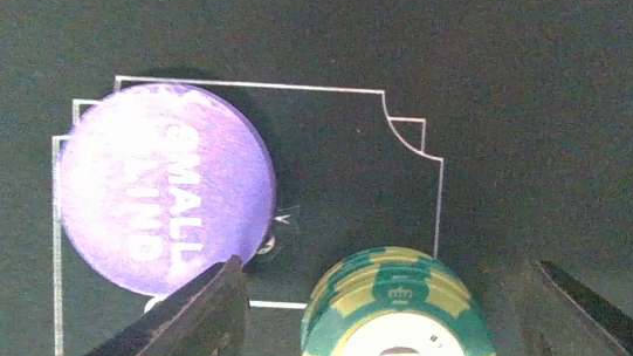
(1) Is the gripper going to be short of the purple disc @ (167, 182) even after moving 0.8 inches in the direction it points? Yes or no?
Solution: No
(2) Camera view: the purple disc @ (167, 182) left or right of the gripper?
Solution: Left
